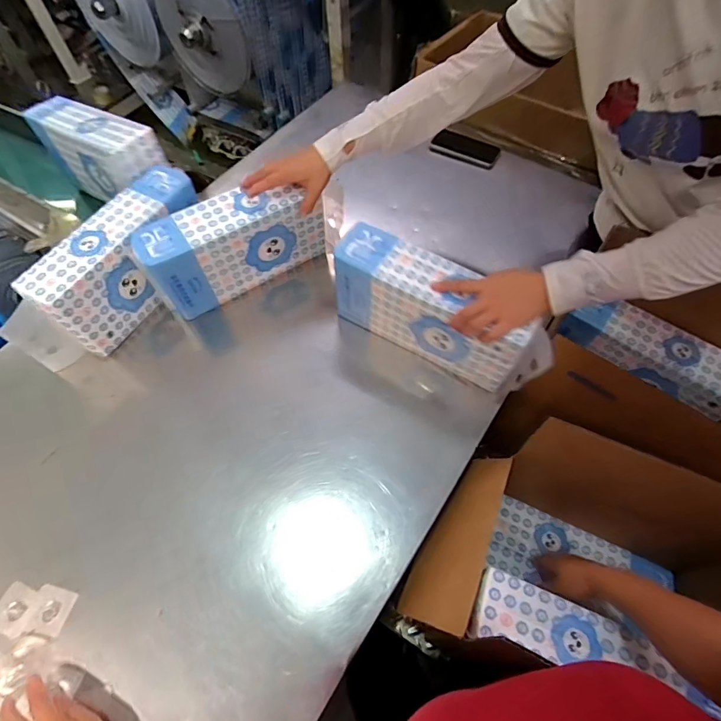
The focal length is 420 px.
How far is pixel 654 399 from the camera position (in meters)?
0.57

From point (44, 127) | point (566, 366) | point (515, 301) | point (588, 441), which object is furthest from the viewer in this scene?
point (44, 127)

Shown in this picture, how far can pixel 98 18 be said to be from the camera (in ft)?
6.33

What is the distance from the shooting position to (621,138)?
1.950 ft

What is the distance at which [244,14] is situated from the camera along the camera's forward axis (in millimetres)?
1572

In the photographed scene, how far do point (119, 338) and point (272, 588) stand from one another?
506mm

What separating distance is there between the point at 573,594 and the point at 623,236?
568mm

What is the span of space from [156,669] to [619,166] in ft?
3.16

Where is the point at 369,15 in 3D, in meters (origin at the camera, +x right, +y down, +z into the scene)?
(0.034, -1.272, 1.546)

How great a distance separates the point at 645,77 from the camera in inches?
20.83

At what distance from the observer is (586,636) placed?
525 millimetres

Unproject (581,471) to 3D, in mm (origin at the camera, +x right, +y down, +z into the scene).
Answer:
(298, 149, 565)

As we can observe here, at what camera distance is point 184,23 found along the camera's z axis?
1717 mm

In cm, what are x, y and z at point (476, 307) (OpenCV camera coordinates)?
(16.2, -7.5, 58.7)

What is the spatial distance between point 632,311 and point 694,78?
0.40 metres

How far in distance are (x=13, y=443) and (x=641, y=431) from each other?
1132 millimetres

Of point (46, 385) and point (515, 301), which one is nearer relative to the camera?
point (515, 301)

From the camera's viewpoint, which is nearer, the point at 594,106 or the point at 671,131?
the point at 671,131

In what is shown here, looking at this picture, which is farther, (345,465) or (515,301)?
(345,465)

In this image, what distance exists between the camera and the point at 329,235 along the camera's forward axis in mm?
836

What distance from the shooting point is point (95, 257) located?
26.11 inches

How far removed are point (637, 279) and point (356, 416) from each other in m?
0.45

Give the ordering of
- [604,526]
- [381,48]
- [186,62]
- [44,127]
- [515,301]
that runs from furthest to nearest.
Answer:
[186,62] → [381,48] → [44,127] → [604,526] → [515,301]
